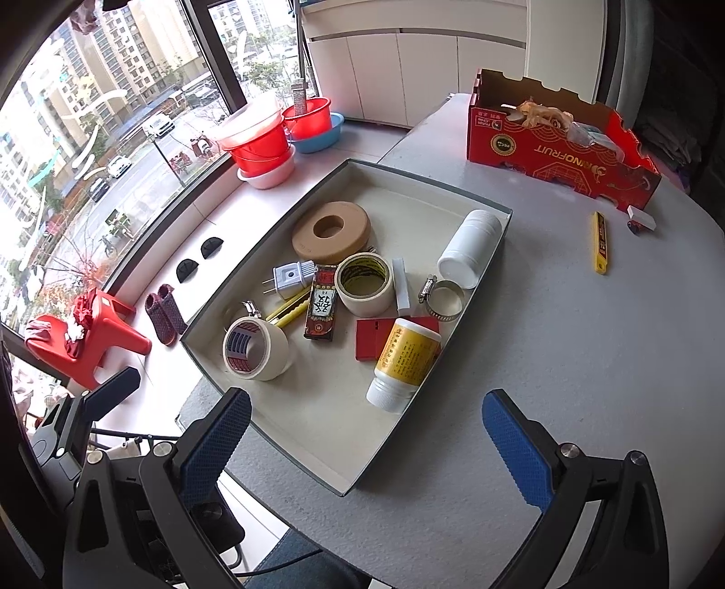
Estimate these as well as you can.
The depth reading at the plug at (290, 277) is 26 centimeters.
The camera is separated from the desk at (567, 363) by 20 centimeters.
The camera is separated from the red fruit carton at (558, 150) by 25 centimeters.
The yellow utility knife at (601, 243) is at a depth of 23 centimeters.
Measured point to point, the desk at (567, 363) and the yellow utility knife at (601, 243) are 16 centimeters apart.
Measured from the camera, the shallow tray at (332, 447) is 20 centimeters away.
